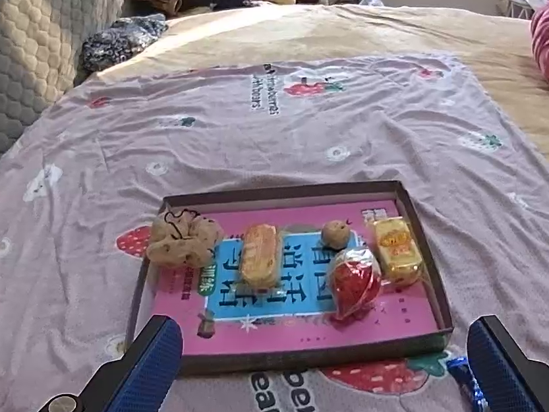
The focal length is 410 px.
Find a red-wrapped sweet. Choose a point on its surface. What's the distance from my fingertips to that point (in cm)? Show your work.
Where the fingertips would meet: at (327, 315), depth ≈ 13.1 cm
Red-wrapped sweet: at (353, 285), depth ≈ 36.9 cm
Forward = object depth − fingertip depth = 36.9 − 13.1 = 23.8 cm
Right of the fingertips ≈ 2.3 cm
Down from the fingertips ≈ 3.5 cm
Distance = √(forward² + right² + down²) = √(23.8² + 2.3² + 3.5²) = 24.2 cm
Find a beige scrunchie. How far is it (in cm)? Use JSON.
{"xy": [184, 240], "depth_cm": 39.1}
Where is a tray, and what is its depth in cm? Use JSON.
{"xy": [247, 335], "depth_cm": 37.4}
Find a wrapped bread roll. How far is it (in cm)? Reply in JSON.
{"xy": [261, 256], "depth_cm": 41.6}
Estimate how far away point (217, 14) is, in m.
1.455
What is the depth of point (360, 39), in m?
1.119
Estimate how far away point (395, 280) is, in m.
0.406
